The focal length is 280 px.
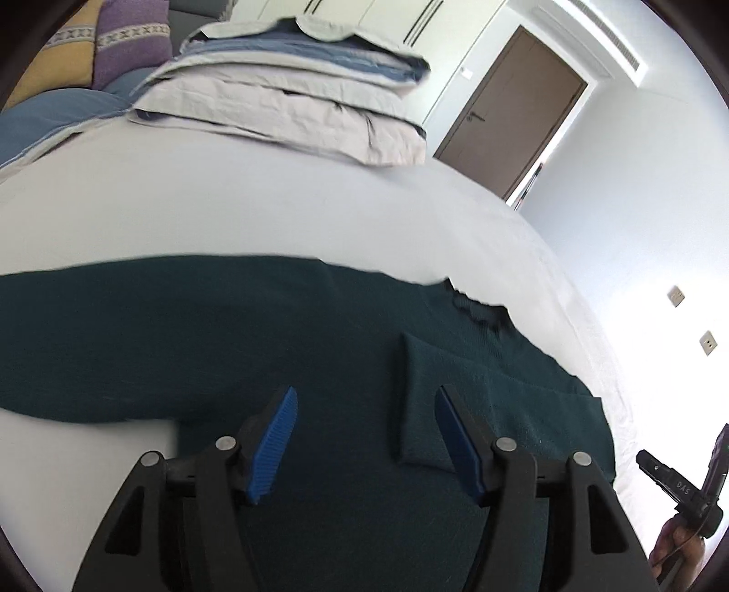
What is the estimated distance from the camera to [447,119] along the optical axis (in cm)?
190.6

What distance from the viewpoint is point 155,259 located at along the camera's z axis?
0.18m

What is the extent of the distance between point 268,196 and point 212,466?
1.077 feet

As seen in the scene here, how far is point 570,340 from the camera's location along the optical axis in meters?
0.43

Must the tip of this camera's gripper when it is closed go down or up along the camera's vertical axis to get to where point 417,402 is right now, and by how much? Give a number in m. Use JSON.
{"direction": "down", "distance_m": 0.031}

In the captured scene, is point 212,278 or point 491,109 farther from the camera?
point 491,109

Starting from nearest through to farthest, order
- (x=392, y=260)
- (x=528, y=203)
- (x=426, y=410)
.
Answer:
1. (x=426, y=410)
2. (x=392, y=260)
3. (x=528, y=203)

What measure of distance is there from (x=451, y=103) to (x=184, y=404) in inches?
100.29

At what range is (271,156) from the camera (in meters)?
0.41

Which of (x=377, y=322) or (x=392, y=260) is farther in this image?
(x=392, y=260)

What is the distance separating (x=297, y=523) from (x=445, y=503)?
97 mm

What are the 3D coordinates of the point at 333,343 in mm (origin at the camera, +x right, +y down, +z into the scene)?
(-22, 23, 201)

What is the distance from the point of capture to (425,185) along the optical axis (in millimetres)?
663

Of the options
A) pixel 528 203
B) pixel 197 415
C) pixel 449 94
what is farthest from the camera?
pixel 528 203

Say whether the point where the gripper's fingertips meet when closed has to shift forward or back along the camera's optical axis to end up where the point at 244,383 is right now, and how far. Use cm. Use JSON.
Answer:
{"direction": "forward", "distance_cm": 2.3}

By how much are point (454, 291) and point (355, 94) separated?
477 mm

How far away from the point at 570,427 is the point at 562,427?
2.1 cm

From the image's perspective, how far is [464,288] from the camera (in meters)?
0.37

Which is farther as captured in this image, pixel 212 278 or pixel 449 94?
pixel 449 94

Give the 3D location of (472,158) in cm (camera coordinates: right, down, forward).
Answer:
(98.8, -140.2, 212.6)

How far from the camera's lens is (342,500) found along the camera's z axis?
0.13 m

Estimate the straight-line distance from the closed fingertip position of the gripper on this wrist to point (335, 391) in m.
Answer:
0.05

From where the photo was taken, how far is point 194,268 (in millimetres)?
191

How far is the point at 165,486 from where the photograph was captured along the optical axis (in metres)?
0.05

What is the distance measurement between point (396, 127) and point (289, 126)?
0.728 feet

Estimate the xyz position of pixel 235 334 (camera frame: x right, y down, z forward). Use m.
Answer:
(-0.085, 0.015, 0.171)

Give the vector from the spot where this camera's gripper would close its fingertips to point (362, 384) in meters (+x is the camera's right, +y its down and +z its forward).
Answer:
(-0.001, 0.016, 0.058)
